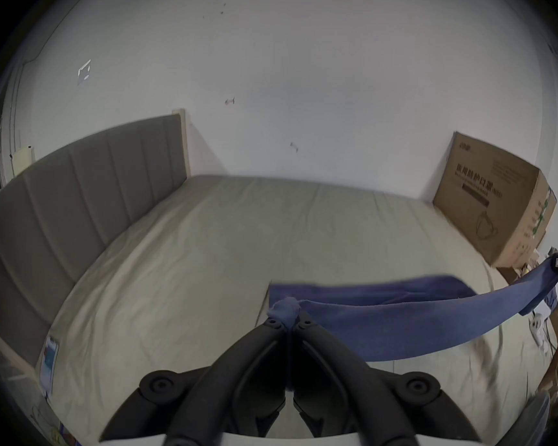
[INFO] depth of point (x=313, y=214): 64.0 cm
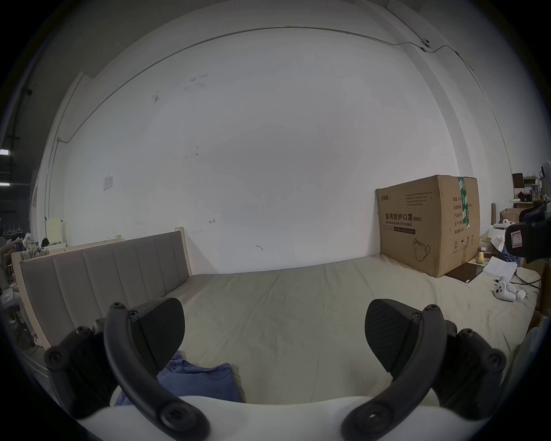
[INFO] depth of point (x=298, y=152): 111.0 cm
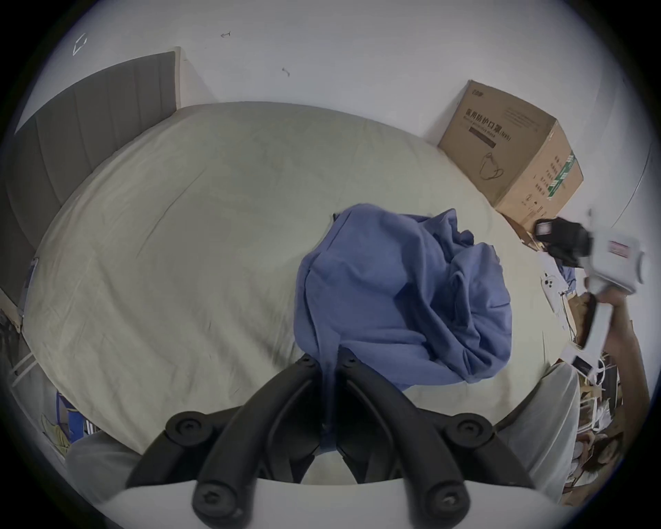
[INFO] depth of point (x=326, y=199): 31.3 cm
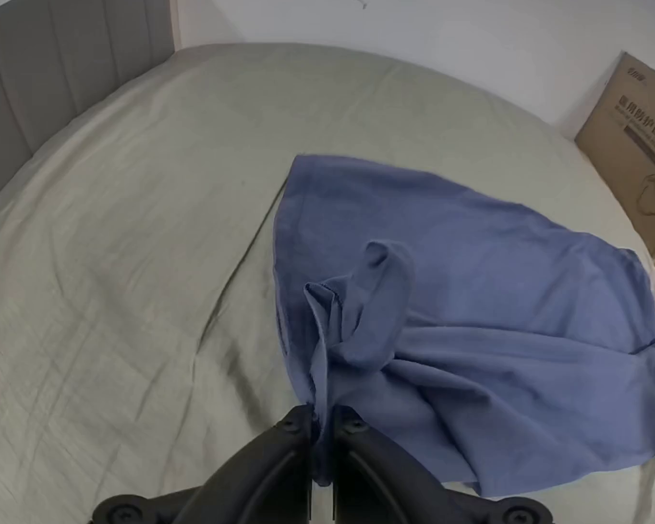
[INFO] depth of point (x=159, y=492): 10.0 cm
